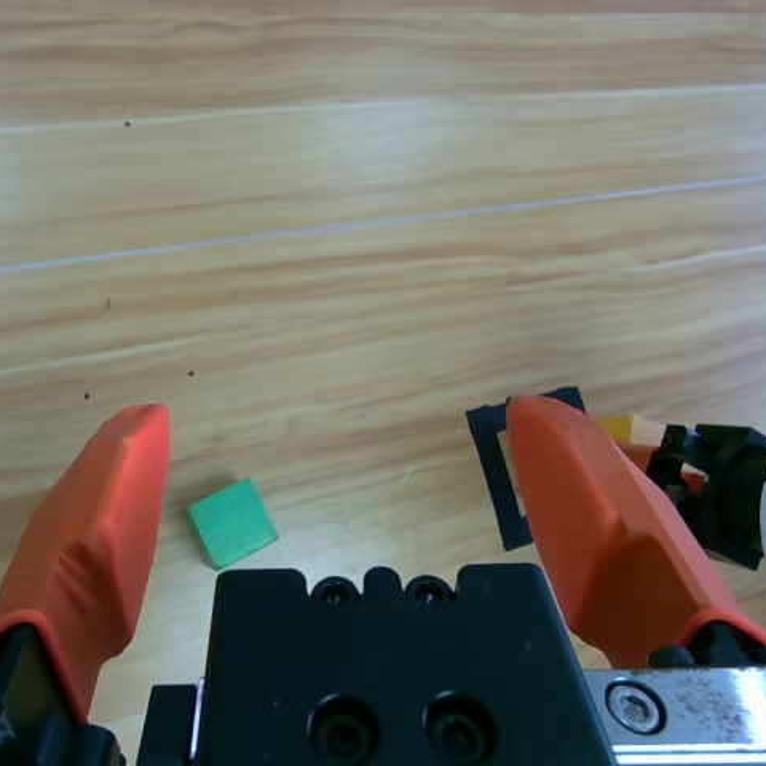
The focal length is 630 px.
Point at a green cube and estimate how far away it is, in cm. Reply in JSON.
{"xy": [232, 522], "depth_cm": 36.2}
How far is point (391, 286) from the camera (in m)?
0.467
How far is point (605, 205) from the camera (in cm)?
53.8
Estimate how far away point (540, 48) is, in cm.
55.9
